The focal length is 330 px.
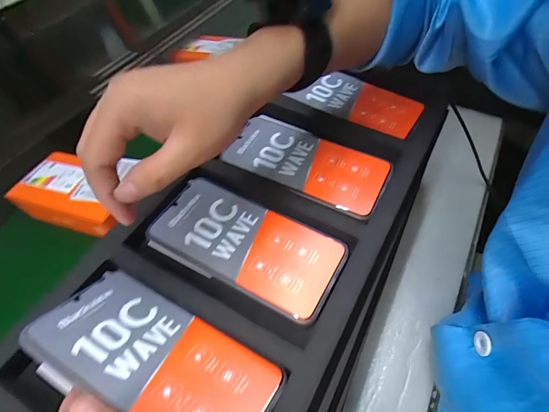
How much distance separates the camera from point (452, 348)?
29.1cm

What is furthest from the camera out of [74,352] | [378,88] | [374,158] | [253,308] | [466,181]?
[466,181]

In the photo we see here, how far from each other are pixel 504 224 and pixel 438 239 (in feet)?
0.69

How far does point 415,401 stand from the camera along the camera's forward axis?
33.4cm

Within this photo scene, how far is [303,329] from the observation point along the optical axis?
0.26m

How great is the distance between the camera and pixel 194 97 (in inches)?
8.38

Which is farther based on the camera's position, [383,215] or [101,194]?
[383,215]

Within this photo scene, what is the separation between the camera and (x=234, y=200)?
0.33 metres

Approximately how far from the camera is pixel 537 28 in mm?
219

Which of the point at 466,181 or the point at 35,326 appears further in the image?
the point at 466,181

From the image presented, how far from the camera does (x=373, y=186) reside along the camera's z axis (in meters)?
0.32

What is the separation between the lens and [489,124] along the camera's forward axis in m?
0.54

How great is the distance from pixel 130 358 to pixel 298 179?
0.20 m

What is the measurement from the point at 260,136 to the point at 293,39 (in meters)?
0.16

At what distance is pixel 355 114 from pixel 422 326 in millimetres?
262

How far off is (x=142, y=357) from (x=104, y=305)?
0.192ft

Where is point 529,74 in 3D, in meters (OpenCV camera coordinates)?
(0.211, -0.109, 0.251)

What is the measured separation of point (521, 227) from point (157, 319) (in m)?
0.28

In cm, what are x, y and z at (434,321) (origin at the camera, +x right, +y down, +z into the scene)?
(19.3, 13.9, 37.6)

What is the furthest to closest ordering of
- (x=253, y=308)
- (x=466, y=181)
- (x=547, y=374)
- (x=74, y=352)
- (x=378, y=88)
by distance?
(x=466, y=181)
(x=378, y=88)
(x=253, y=308)
(x=74, y=352)
(x=547, y=374)

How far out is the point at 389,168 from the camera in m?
0.32

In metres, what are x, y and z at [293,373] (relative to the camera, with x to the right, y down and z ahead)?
(0.014, 0.116, 0.228)

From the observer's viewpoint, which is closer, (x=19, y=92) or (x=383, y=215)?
(x=383, y=215)
